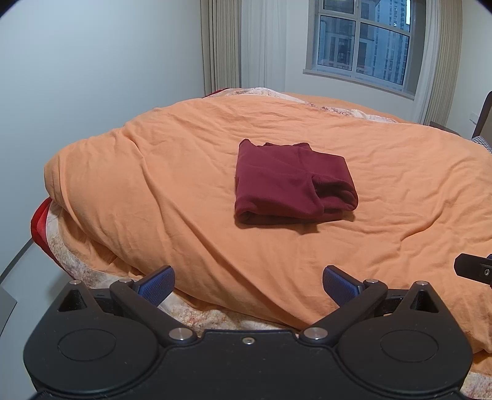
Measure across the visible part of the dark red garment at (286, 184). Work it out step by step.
Real size: about 24.4 cm
Endpoints: (235, 181), (355, 188)
Size in the image = sqrt((355 - 235)^2 + (188 - 181)^2) = 120 px
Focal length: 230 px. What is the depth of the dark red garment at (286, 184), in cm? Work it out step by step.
Depth = focal length * real size / size in the image = 230 * 24.4 / 120 = 46.8 cm
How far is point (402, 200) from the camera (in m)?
0.479
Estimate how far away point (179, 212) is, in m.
0.405
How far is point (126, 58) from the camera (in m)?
1.425
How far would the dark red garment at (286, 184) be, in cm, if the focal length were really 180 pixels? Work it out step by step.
Depth = focal length * real size / size in the image = 180 * 24.4 / 120 = 36.6 cm
